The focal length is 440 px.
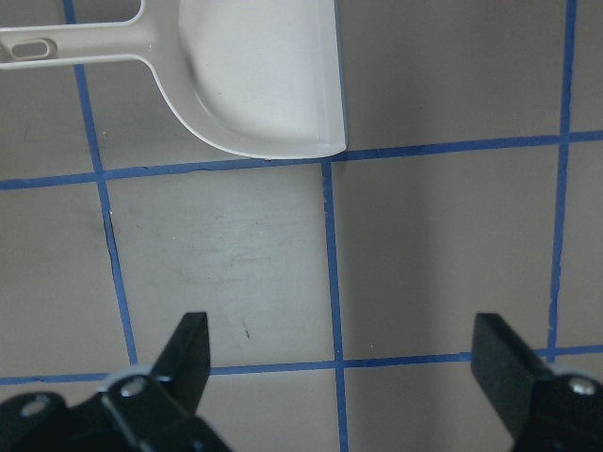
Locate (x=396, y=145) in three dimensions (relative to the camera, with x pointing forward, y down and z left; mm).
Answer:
(445, -81, -92)

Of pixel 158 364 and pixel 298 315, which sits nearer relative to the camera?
pixel 158 364

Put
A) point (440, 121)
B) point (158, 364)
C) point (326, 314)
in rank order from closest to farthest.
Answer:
1. point (158, 364)
2. point (440, 121)
3. point (326, 314)

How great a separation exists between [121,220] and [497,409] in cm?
42.3

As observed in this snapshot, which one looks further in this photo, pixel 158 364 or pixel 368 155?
pixel 368 155

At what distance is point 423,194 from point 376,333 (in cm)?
16.0

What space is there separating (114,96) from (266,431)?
0.40m

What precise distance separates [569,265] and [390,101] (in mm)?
258

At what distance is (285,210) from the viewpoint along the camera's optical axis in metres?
0.46

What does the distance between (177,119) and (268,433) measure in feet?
1.19

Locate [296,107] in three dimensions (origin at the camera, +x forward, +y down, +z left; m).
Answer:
(0.439, -0.118, 0.009)

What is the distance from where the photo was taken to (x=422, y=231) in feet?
1.50

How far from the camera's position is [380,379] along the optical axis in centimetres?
48.7

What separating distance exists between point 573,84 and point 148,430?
1.623 ft

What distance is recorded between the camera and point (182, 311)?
0.48m

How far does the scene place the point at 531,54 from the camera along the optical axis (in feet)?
1.41

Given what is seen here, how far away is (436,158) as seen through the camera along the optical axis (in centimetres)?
44.6

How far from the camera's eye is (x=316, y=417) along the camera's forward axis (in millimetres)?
497

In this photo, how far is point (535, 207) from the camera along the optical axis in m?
0.45

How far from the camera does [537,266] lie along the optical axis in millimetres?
463

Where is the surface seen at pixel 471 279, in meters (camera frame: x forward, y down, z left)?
(0.466, 0.058, -0.177)

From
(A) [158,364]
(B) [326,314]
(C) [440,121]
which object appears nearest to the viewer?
(A) [158,364]
